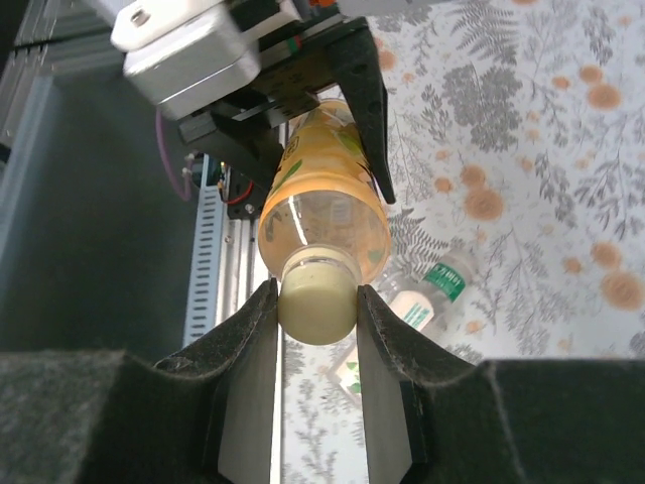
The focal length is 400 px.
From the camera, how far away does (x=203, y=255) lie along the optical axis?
1.794 ft

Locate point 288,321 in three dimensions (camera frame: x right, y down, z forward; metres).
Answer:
(-0.009, 0.021, 0.103)

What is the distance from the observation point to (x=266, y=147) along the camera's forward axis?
0.791 ft

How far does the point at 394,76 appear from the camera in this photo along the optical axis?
59.7cm

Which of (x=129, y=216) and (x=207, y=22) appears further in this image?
(x=129, y=216)

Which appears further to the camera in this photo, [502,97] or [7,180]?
[7,180]

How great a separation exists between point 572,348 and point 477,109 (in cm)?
32.8

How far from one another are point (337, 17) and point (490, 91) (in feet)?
1.497

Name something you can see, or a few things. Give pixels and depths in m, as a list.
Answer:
- pale cap [317,298]: 0.125 m

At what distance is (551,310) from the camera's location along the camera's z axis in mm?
433

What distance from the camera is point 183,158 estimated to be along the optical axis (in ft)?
2.032

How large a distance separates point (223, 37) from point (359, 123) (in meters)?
0.105

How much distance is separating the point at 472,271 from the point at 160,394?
44.6 centimetres

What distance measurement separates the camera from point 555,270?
447 millimetres

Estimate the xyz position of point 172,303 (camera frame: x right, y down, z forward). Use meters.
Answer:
(-0.203, 0.084, 0.529)

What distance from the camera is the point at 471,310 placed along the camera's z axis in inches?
17.72

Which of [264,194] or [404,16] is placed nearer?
[264,194]

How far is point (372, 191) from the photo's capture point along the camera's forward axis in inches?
7.34
